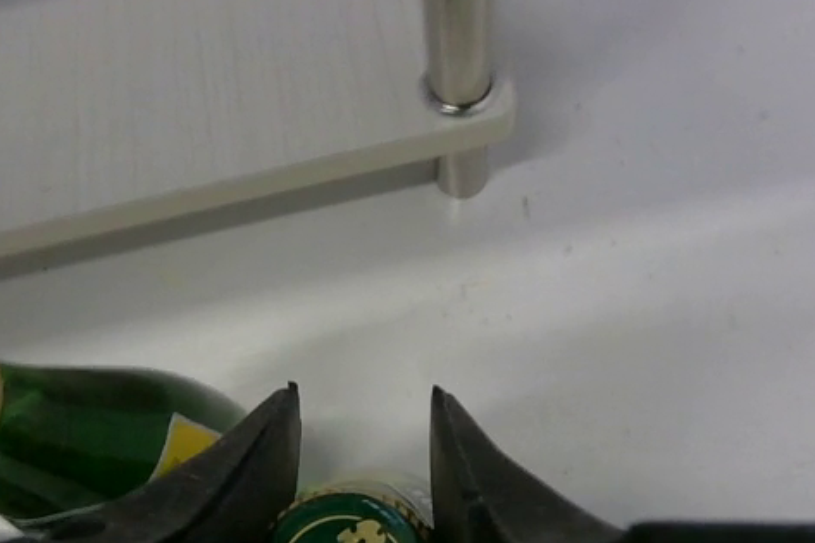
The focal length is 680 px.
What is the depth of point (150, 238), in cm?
33.1
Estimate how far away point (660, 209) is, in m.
0.31
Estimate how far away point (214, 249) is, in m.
0.33
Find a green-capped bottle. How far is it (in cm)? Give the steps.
Pixel: (47, 442)
Endpoints: (4, 515), (35, 367)
Apparent size = sqrt((35 - 4)^2 + (515 - 367)^2) = 151 px
True size: about 3.2 cm
Depth = focal length * true size / apparent size = 680 * 3.2 / 151 = 14.4 cm
